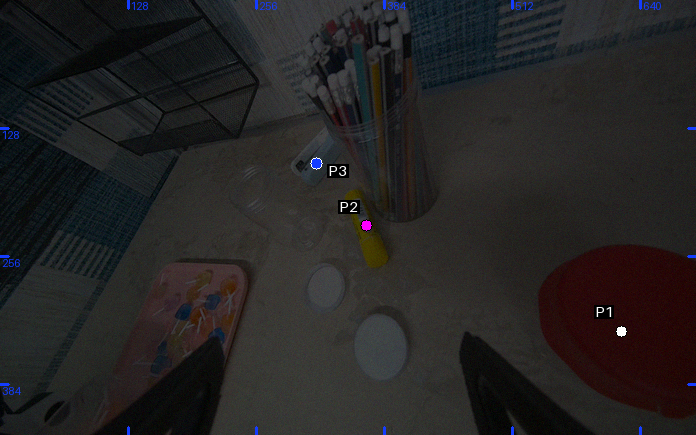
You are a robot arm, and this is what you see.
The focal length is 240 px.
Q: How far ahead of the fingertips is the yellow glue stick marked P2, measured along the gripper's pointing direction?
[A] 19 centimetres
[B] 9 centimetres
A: [A] 19 centimetres
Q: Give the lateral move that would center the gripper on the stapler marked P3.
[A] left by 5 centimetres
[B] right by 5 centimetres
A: [A] left by 5 centimetres
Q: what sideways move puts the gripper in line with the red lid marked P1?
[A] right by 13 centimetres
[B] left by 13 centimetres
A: [A] right by 13 centimetres
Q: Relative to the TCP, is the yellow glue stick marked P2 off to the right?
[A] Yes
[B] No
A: [A] Yes
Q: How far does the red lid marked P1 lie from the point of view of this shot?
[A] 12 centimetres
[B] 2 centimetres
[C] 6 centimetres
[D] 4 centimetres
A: [A] 12 centimetres
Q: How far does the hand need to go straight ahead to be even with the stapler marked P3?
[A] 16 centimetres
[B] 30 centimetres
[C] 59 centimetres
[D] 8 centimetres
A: [B] 30 centimetres
